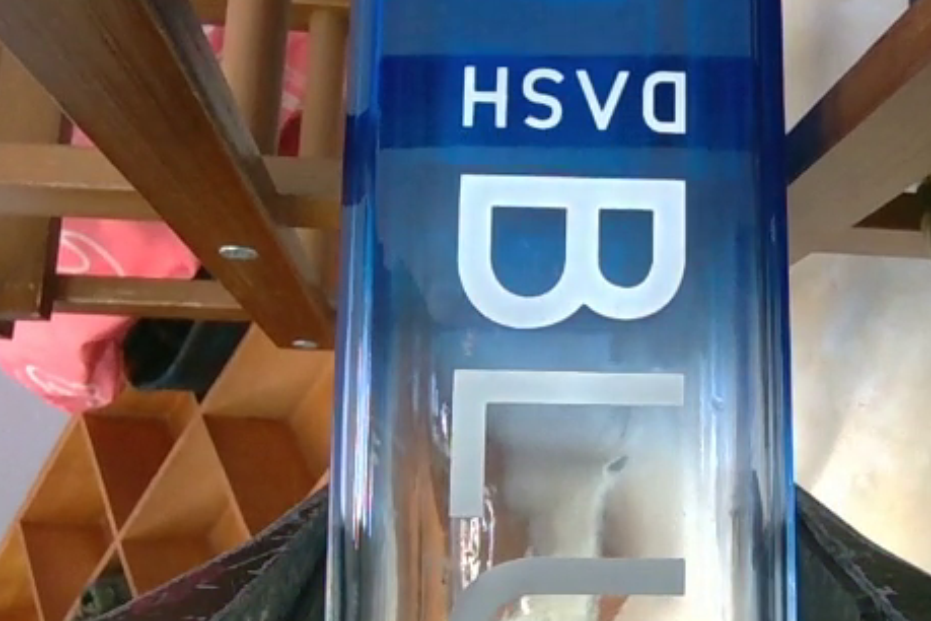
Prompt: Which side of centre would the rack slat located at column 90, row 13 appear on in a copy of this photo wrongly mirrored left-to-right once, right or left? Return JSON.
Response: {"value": "right"}

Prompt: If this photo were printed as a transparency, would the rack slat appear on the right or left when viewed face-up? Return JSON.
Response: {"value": "left"}

